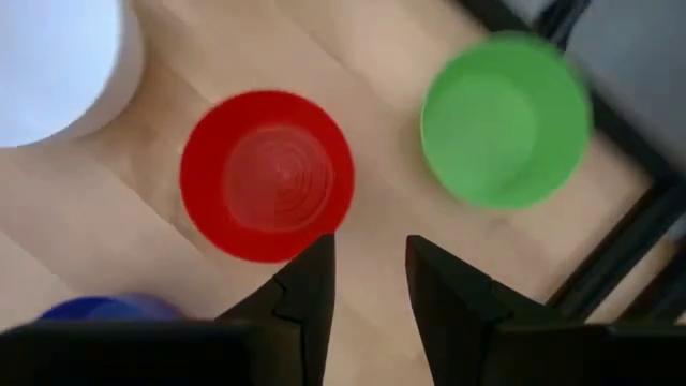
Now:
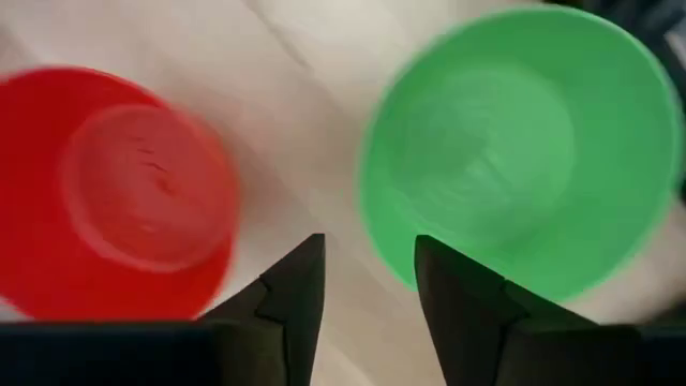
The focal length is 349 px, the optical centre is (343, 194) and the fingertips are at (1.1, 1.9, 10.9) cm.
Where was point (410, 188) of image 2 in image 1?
[443, 152]
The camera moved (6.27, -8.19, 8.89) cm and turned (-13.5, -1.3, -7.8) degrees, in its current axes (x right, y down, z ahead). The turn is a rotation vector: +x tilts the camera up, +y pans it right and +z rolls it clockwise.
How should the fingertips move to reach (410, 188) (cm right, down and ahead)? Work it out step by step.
Same point in image 1: (443, 152)
Lens distortion: small
Without the rotation = (443, 152) rotated by (13.5, 1.3, 7.8) degrees = (468, 80)
Disparity in y = 80 - 188 = -108 px
Pixels from centre = 80 - 194 = -114 px
Depth = (focal length * move down - pixels from centre * move ahead) / disparity = (349 * (-8.19) - (-114) * 8.89) / (-108) = (-2858.31 - (-1013.46)) / (-108) = -1844.85 / (-108) = 17.1 cm
Right of the camera = (x - centre x) * depth / focal length = (410 - 343) * 17.1 / 349 = 3.3 cm
Down from the camera = (y - centre y) * depth / focal length = (188 - 194) * 17.1 / 349 = -0.3 cm
Offset = (right, down, depth) - fingertips = (3.3, -0.3, 17.1) - (1.1, 1.9, 10.9) = (2.2, -2.2, 6.2) cm
Between the fingers? no
